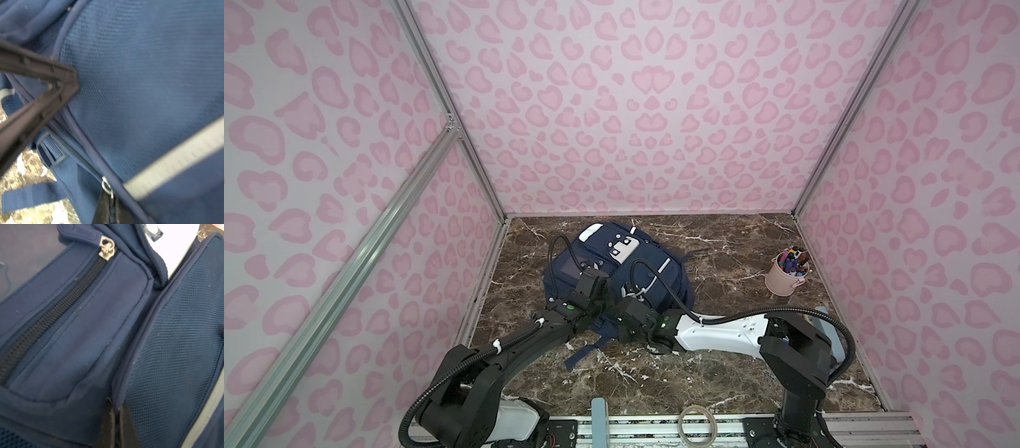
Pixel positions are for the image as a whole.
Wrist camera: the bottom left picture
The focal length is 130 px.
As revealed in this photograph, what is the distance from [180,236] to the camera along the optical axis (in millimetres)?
137

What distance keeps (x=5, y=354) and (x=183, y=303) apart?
0.469 feet

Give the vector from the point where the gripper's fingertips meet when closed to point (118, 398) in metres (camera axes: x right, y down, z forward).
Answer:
(0.002, -0.012, -0.011)

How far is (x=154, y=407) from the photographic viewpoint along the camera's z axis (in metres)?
0.10

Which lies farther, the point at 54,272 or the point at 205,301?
the point at 205,301

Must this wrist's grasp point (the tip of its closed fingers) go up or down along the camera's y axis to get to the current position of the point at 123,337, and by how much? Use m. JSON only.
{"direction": "up", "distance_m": 0.050}

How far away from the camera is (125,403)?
0.09 metres

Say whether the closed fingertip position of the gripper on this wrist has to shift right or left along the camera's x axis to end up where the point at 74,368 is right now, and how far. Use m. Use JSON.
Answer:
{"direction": "left", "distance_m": 0.028}

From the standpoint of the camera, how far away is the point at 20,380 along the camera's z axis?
7.5cm

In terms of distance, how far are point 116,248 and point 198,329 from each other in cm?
10.9

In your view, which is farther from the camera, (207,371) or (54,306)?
(207,371)

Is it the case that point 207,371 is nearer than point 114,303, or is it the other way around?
point 114,303

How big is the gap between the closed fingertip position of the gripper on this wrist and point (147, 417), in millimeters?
30

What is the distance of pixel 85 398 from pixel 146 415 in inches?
2.05

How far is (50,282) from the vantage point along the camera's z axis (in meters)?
0.10

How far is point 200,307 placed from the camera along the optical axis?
0.13 meters

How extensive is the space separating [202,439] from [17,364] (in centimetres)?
16.4

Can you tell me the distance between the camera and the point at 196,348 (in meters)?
0.12

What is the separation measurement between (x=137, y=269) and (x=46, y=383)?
11.2cm

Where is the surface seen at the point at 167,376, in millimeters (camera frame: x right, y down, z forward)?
(49, 34, 109)

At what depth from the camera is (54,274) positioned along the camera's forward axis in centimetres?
9.7

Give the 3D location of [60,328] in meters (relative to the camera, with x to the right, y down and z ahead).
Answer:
(-0.034, -0.005, 0.086)

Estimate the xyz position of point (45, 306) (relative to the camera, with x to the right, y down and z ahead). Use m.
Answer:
(-0.045, -0.019, 0.088)

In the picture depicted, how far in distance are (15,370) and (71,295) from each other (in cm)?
5.7

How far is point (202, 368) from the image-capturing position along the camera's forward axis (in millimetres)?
125
